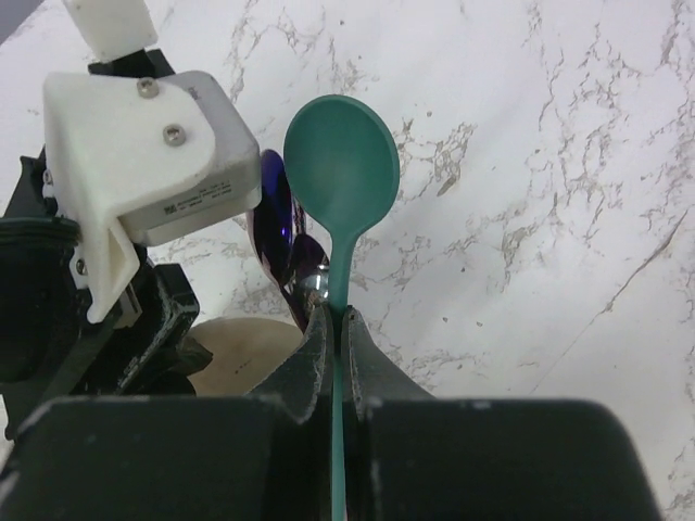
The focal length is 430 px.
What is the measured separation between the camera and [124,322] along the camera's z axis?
13.9 centimetres

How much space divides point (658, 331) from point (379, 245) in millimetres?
190

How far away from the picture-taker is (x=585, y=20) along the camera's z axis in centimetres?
32.3

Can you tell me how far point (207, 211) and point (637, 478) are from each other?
0.390 feet

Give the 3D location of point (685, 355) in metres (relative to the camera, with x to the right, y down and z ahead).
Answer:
(0.213, 0.059, 0.263)

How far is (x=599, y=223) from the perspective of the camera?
0.950 feet

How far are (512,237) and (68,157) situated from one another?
26.7 cm

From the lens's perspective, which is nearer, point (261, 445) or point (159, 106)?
point (261, 445)

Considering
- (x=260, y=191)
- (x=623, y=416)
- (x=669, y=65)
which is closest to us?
(x=260, y=191)

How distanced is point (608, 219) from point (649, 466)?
0.156 metres

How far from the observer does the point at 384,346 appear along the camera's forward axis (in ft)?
0.981

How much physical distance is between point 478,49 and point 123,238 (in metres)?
0.320

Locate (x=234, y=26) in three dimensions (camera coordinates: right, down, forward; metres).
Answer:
(-0.102, -0.214, 0.384)

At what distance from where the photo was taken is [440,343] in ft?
0.959

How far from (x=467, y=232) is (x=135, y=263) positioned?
9.33 inches

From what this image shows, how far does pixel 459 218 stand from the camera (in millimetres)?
308

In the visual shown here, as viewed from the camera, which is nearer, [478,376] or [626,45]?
[478,376]

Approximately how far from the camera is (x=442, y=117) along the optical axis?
327 millimetres

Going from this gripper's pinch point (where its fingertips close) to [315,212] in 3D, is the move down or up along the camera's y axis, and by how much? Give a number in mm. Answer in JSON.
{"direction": "up", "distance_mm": 38}

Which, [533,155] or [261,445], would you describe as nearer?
[261,445]

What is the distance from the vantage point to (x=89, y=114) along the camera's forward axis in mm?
110

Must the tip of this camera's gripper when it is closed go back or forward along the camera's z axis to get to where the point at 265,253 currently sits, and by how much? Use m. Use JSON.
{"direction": "forward", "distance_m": 0.028}

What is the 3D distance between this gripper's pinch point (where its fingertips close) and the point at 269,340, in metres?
0.092

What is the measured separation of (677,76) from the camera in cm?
30.1

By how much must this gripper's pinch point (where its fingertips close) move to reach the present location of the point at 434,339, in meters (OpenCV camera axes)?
(0.064, 0.033, 0.145)

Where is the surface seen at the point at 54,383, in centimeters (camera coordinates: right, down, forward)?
(-10.1, 4.2, 14.6)

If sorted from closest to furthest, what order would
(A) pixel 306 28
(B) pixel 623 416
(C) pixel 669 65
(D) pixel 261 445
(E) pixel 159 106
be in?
(D) pixel 261 445 < (E) pixel 159 106 < (B) pixel 623 416 < (C) pixel 669 65 < (A) pixel 306 28
